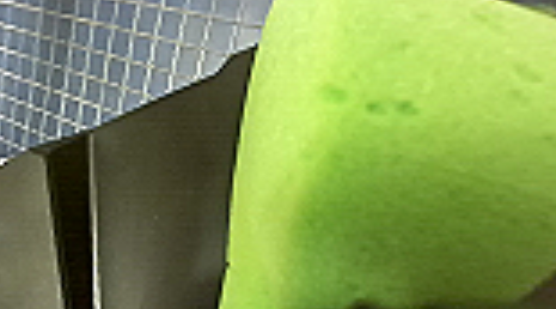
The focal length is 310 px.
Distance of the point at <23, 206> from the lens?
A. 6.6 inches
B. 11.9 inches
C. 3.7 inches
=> B
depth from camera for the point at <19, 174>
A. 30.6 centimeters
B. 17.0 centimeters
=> A
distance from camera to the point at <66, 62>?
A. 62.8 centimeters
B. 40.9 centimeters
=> A
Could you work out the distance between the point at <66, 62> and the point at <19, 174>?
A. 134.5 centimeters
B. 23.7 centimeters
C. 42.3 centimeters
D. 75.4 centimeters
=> C
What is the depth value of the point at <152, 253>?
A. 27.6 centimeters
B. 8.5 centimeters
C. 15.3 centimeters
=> A
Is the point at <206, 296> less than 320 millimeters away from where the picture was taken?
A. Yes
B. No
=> A
